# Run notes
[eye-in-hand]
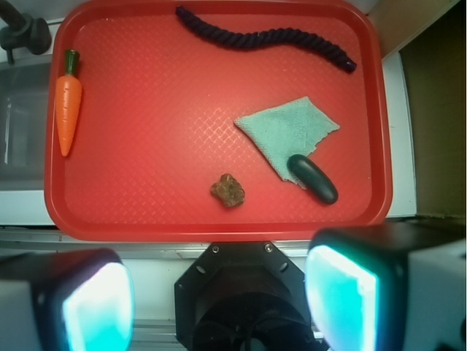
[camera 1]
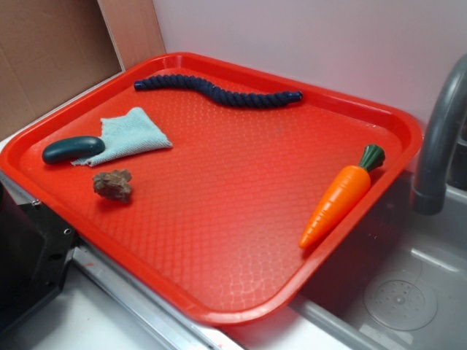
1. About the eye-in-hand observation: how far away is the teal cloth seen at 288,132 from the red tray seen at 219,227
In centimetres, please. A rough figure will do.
About 14 cm, straight-line.
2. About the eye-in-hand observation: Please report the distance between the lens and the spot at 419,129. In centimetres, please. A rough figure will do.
Somewhere near 30 cm.
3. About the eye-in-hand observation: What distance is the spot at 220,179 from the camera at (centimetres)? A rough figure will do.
It's 28 cm away.
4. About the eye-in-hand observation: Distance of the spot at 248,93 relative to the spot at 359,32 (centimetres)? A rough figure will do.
Best guess: 18 cm.
